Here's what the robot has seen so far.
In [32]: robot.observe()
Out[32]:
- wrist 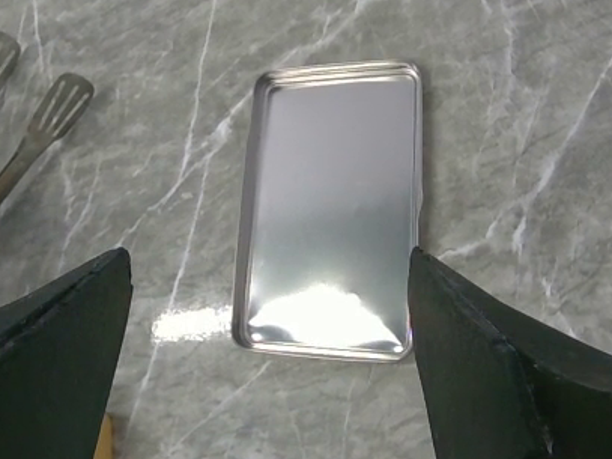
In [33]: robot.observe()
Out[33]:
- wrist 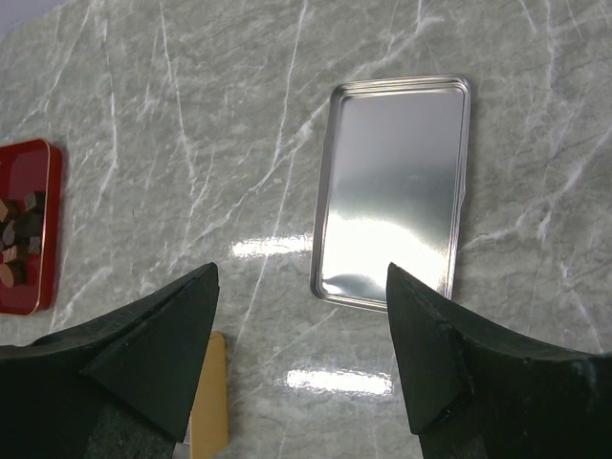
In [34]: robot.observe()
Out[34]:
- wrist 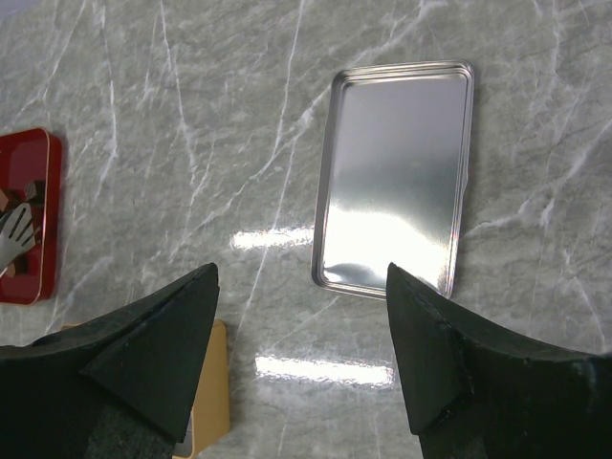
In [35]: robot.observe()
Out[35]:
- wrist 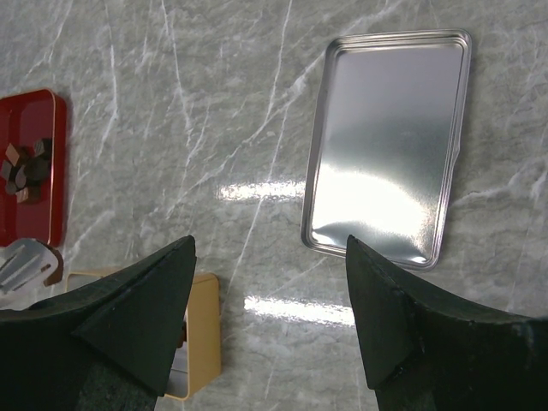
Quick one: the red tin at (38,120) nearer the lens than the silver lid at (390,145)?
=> nope
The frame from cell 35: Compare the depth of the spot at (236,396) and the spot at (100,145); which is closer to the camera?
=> the spot at (236,396)
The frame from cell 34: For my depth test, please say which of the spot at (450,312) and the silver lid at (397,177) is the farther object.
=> the silver lid at (397,177)
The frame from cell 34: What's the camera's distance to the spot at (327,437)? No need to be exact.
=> ~32 cm
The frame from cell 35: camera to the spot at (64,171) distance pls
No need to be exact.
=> ~49 cm
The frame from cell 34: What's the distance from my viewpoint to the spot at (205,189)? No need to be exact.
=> ~40 cm
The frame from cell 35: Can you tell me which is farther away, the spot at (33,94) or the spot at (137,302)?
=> the spot at (33,94)
